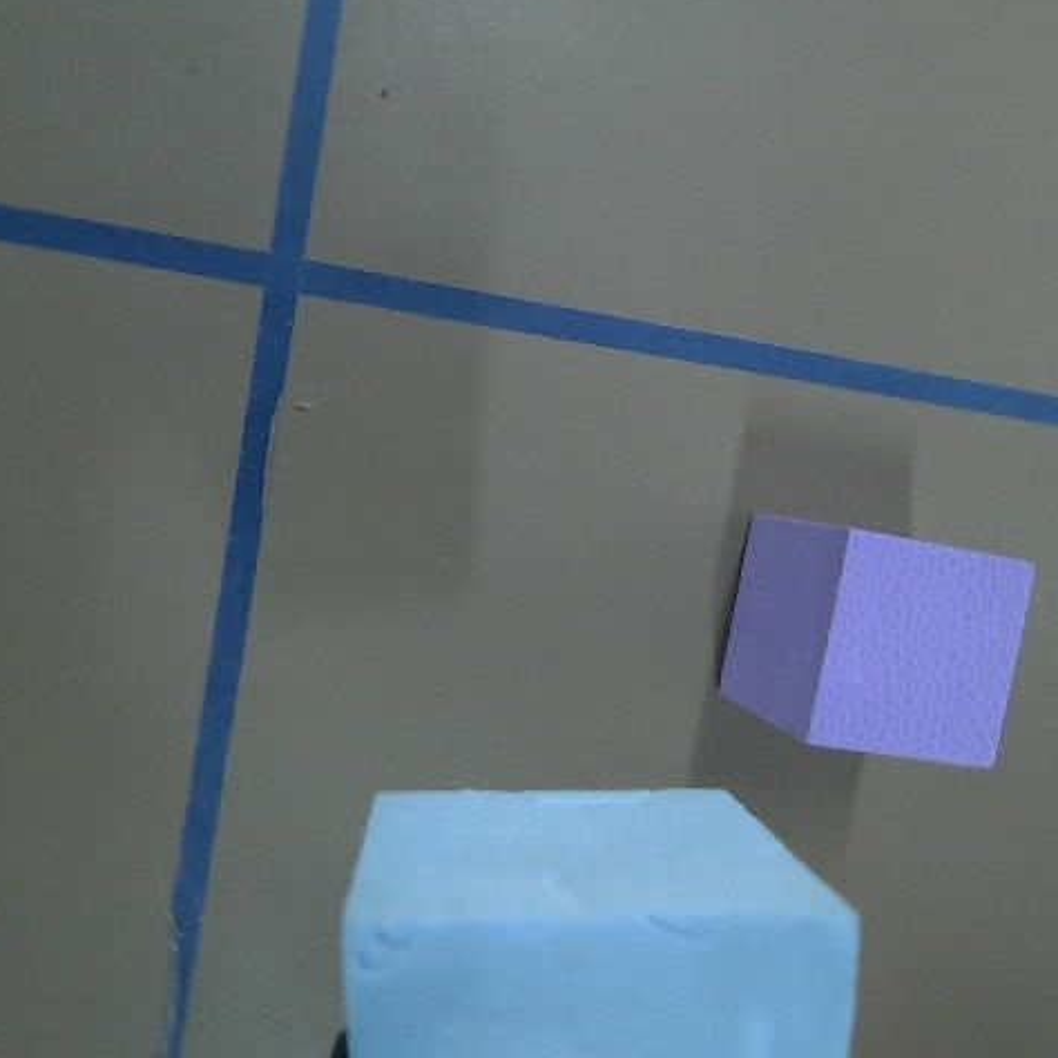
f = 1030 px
Does the purple block at [873, 643] have a width larger than 36 mm? Answer: yes
Estimate how far from the lens the blue block at [594, 922] is. Answer in millimeters. Answer: 119 mm
Can you estimate how far the purple block at [873, 643] is from the blue block at [594, 922] in millimeters? Answer: 190 mm
